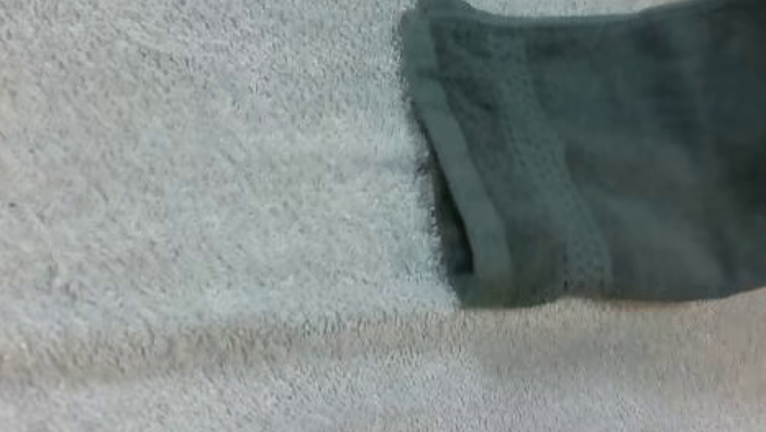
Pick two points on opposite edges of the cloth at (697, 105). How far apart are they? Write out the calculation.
Physical size ≈ 13.2 cm
Edge pixels: (684, 2), (722, 294)
Apparent size = √((722 − 684)² + (294 − 2)²) = 294 px
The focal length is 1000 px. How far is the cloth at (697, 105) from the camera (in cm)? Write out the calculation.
Depth = focal length × physical size ÷ apparent size = 1000 × 13.2 ÷ 294 = 44.9 cm
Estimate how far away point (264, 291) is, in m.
0.32
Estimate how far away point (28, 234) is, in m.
0.28
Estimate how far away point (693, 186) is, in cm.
45.2
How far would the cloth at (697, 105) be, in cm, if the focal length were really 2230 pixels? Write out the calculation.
Depth = focal length × physical size ÷ apparent size = 2230 × 13.2 ÷ 294 = 100.1 cm
